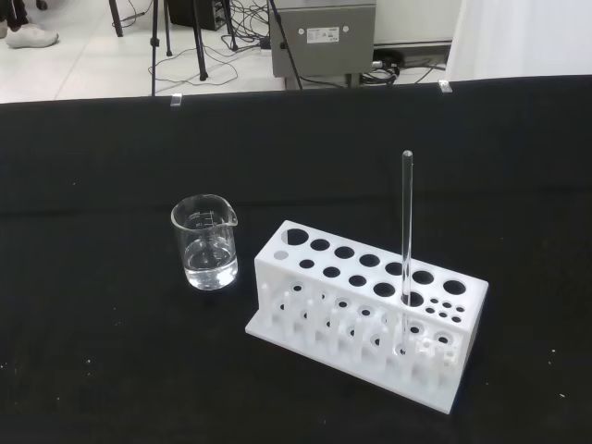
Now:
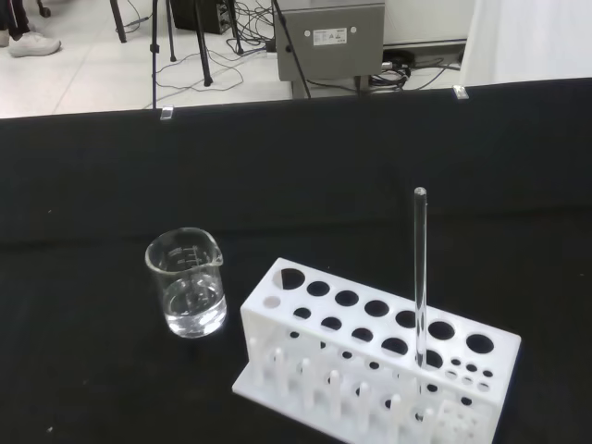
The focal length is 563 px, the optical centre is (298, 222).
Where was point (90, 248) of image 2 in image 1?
[113, 216]
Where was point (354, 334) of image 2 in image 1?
[351, 280]
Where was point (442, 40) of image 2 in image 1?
[430, 41]
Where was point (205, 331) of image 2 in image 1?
[220, 284]
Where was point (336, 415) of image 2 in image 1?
[334, 350]
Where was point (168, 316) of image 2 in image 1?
[188, 271]
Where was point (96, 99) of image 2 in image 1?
[94, 91]
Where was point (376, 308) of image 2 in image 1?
[368, 260]
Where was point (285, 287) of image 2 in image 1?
[291, 243]
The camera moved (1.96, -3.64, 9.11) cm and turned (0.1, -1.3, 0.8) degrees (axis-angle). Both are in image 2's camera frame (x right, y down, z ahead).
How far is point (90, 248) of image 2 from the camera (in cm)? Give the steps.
In image 1: (113, 216)
Lens distortion: small
Without the rotation = (113, 216) rotated by (-0.1, 1.3, -0.8) degrees = (127, 219)
Disparity in x = 127 - 90 = 37 px
Pixels from centre = 127 - 298 = -171 px
Depth = (focal length * move right - pixels from centre * move ahead) / disparity = (563 * 1.96 - (-171) * 9.11) / 37 = (1103.48 - (-1557.81)) / 37 = 2661.29 / 37 = 71.9 cm
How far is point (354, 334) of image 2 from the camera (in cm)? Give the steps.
In image 1: (351, 280)
Lens distortion: small
Without the rotation = (351, 280) rotated by (-0.1, 1.3, -0.8) degrees = (365, 280)
Disparity in y = 280 - 334 = -54 px
Pixels from centre = 280 - 222 = 58 px
Depth = (focal length * move down - pixels from centre * move ahead) / disparity = (563 * (-3.64) - 58 * 9.11) / (-54) = (-2049.32 - 528.38) / (-54) = -2577.7 / (-54) = 47.7 cm
